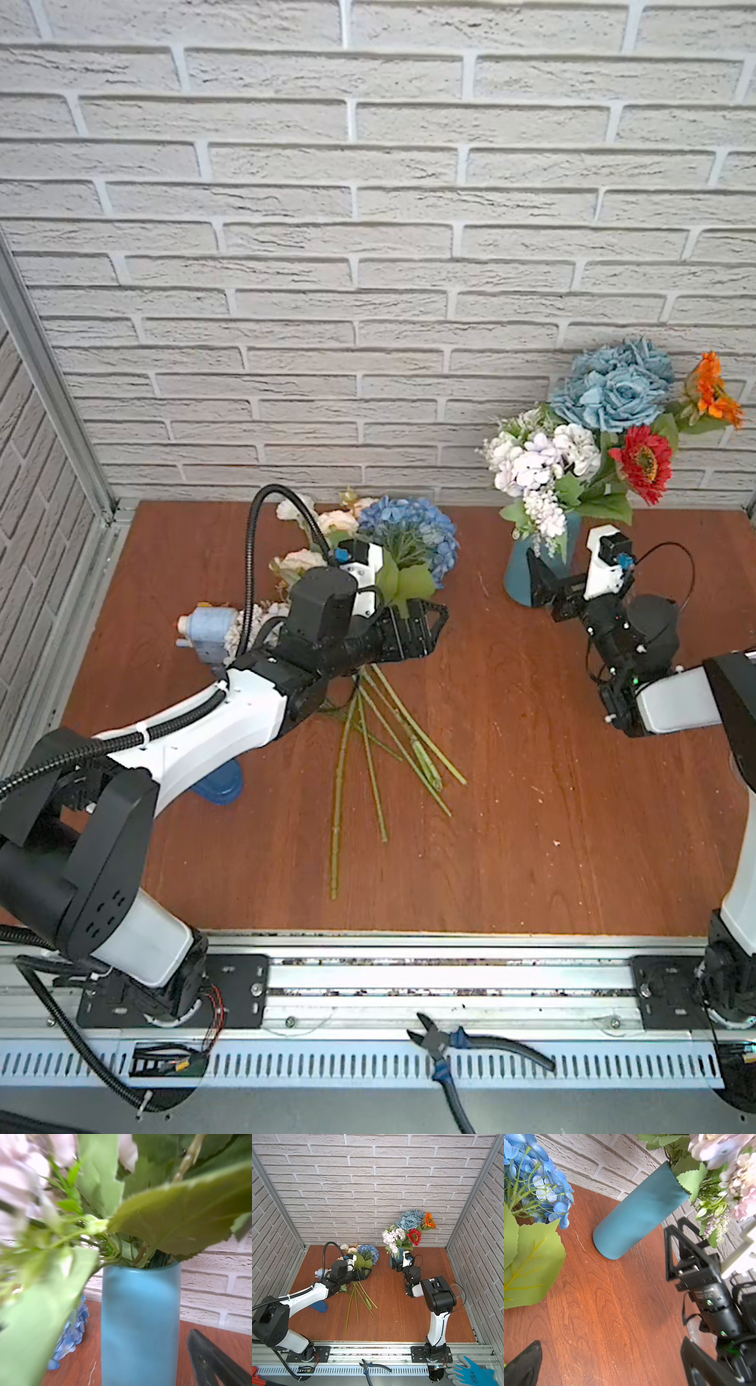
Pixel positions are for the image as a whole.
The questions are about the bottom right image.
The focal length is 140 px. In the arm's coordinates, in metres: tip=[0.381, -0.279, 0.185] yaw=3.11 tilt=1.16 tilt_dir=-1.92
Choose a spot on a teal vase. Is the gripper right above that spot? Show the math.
Teal vase: at (639, 1210)
Where the gripper would land: (543, 1358)
Gap right in the image ≈ 0.080 m
Gap up in the image ≈ 0.220 m
Image right, in the arm's axes = (cos(yaw), sin(yaw)) = (cos(3.11), sin(3.11)) = (-1.000, 0.032)
Image up, in the arm's axes = (-sin(yaw), cos(yaw)) = (-0.032, -1.000)
Move = gap right · image right + gap up · image up = 0.080 · (-1.000, 0.032) + 0.220 · (-0.032, -1.000) = (-0.087, -0.217) m
New position = tip + move = (0.381, -0.279) + (-0.087, -0.217) = (0.294, -0.496) m
Distance to move = √((-0.087)² + (-0.217)²) = 0.234 m
Lined up (within 0.02 m)? 0.234 ≥ 0.02, so no
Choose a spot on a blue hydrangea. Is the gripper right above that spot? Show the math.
Blue hydrangea: at (512, 1162)
Where the gripper would land: (543, 1358)
Gap right in the image ≈ -0.124 m
Gap up in the image ≈ 0.225 m
Image right, in the arm's axes = (cos(yaw), sin(yaw)) = (cos(3.11), sin(3.11)) = (-1.000, 0.032)
Image up, in the arm's axes = (-sin(yaw), cos(yaw)) = (-0.032, -1.000)
Move = gap right · image right + gap up · image up = -0.124 · (-1.000, 0.032) + 0.225 · (-0.032, -1.000) = (0.117, -0.229) m
New position = tip + move = (0.381, -0.279) + (0.117, -0.229) = (0.498, -0.508) m
Distance to move = √(0.117² + (-0.229)²) = 0.257 m
Lined up (within 0.02 m)? 0.257 ≥ 0.02, so no
